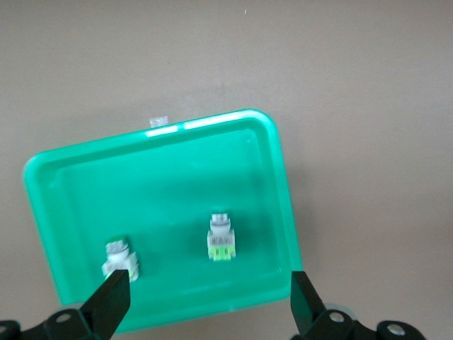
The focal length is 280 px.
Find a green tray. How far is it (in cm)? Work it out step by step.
Position in the image: (150, 185)
Edge pixels: (45, 249), (289, 199)
Size in the image = √((289 − 45)² + (249 − 199)²) = 249 px
Physical size ≈ 33.1 cm
Distance = focal length × physical size / size in the image = 280 × 33.1 / 249 = 37.2 cm
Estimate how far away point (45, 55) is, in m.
0.36
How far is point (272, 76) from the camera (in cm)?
37.0
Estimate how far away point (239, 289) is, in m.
0.40
